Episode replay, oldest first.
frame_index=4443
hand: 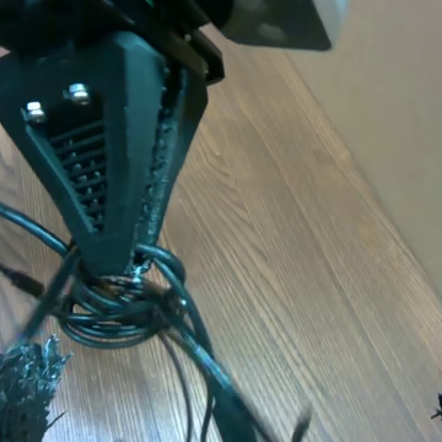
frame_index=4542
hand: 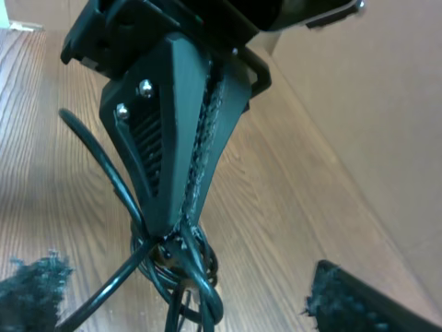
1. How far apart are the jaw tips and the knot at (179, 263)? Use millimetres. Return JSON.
{"result_mm": 26}
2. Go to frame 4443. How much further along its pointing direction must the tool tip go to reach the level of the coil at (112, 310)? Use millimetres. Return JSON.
{"result_mm": 46}
